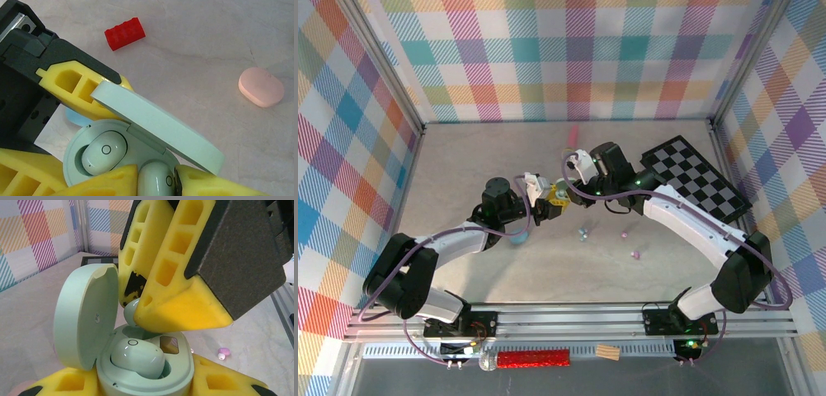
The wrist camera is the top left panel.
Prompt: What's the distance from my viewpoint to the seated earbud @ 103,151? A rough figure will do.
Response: around 94mm

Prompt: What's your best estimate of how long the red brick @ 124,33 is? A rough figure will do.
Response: around 65mm

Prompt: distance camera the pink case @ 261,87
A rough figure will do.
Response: around 284mm

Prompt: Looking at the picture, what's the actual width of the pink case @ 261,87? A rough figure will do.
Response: around 59mm

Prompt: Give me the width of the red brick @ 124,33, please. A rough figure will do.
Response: around 35mm

